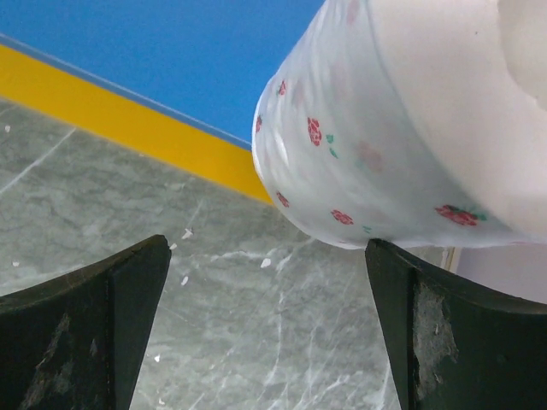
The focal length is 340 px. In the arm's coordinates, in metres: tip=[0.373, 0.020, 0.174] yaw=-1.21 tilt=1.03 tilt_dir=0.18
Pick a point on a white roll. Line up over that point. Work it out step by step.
White roll: pixel (397, 134)
Where the gripper would land: (224, 241)
Error right in the image ≈ 0.008 m
Error up in the image ≈ 0.024 m
Image right, in the arm's axes = (cos(yaw), sin(yaw)) = (cos(-1.21), sin(-1.21)) = (0.353, -0.936)
Image up, in the arm's axes = (-sin(yaw), cos(yaw)) = (0.936, 0.353)
Move = error right × image right + error up × image up = 0.008 × (0.353, -0.936) + 0.024 × (0.936, 0.353) = (0.025, 0.001) m
New position = tip + move = (0.373, 0.020) + (0.025, 0.001) = (0.398, 0.021) m
Length of the move = √(0.025² + 0.001²) = 0.025 m
Lined up already (within 0.02 m)? 0.025 ≥ 0.02, so no
